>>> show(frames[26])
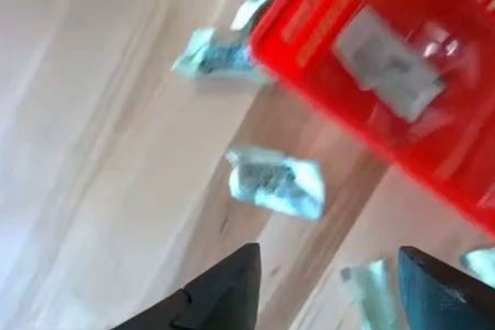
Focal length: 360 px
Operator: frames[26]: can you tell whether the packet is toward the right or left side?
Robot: Right
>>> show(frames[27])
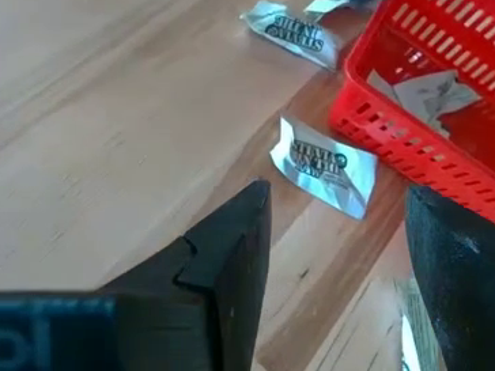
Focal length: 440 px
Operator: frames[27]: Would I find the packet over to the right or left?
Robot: Right
